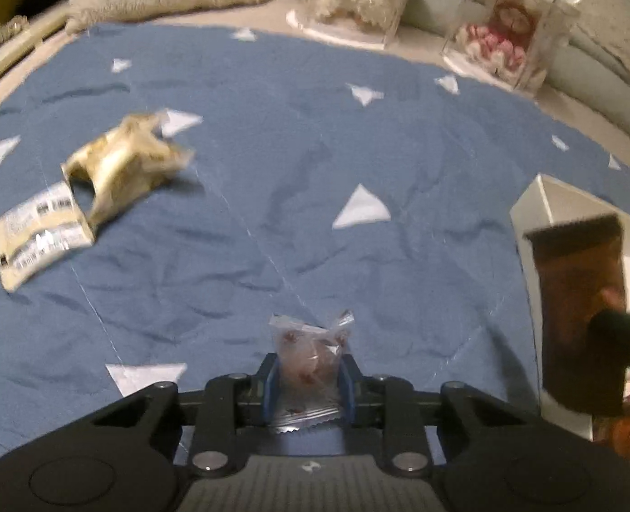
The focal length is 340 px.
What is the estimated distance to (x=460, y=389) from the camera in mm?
90

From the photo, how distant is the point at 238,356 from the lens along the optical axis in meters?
0.166

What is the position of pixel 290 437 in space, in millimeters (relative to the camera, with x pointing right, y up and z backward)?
(-12, -89, -149)

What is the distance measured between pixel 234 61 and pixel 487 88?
325mm

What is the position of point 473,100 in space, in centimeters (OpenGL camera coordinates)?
(19.5, 19.6, -35.5)

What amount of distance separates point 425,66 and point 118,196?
398mm

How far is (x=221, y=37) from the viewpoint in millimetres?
342

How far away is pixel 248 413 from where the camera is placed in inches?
3.70

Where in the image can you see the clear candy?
(309, 363)

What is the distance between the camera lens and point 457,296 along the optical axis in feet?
0.695

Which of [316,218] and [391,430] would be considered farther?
[316,218]

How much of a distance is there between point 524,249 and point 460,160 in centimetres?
10.1

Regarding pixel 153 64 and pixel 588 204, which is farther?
pixel 153 64

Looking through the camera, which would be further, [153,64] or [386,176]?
[153,64]

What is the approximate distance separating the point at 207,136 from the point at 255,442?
21.8 cm

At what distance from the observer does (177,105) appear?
25.8 cm

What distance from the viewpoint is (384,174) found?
0.258m

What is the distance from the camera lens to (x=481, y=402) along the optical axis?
0.266 feet
